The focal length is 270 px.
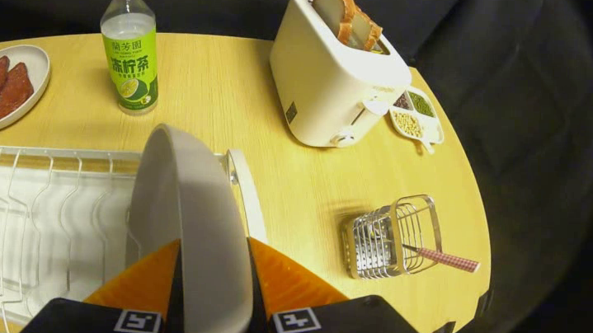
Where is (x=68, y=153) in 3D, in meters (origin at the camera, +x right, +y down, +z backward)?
(-0.206, -0.007, -0.183)

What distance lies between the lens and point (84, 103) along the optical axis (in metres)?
0.277

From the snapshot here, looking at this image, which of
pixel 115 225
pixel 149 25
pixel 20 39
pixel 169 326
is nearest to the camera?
pixel 169 326

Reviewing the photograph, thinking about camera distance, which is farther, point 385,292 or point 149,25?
point 385,292

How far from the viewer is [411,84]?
60.0 cm

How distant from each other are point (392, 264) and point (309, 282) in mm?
227

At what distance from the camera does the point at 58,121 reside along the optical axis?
0.817ft

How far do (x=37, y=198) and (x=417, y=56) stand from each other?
3.579 ft

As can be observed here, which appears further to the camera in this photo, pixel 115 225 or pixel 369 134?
pixel 369 134

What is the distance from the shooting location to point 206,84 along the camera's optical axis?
37.0 centimetres

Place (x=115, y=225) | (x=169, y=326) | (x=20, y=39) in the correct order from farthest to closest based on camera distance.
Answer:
(x=20, y=39) → (x=115, y=225) → (x=169, y=326)

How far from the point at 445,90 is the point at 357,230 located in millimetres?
767

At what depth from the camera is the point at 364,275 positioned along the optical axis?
305mm

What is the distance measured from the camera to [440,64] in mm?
793

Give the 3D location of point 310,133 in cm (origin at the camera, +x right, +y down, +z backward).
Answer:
(1.9, -5.0, -35.6)

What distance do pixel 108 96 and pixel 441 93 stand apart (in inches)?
38.25

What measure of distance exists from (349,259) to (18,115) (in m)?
0.493

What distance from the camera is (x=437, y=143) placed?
1.641 ft

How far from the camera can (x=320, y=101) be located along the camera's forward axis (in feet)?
1.015

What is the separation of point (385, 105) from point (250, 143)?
0.182m

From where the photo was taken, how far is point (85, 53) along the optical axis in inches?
12.02

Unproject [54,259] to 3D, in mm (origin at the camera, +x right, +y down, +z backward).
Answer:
(-235, 126, -182)

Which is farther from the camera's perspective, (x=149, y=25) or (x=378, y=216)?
(x=378, y=216)
